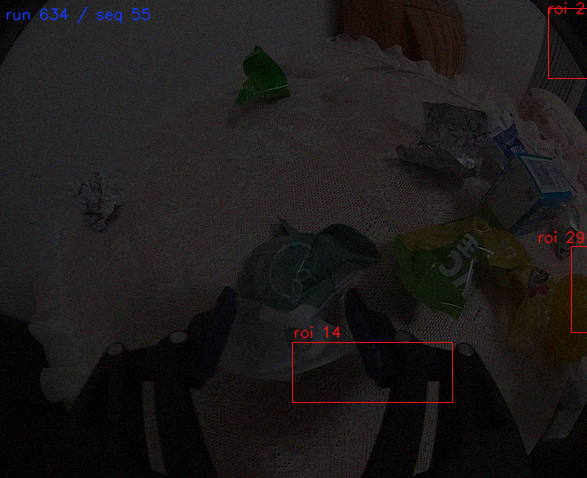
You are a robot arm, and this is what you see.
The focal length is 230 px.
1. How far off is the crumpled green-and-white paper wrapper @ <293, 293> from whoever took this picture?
Somewhere near 94mm.
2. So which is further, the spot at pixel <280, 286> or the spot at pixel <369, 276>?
The spot at pixel <369, 276>, by depth.
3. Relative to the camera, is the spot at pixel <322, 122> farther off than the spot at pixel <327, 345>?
Yes
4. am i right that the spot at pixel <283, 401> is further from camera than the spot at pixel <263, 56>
No
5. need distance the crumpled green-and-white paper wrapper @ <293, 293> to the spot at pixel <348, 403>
roughly 78mm
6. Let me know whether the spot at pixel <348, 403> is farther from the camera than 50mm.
Yes
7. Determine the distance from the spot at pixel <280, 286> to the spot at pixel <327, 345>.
approx 36mm
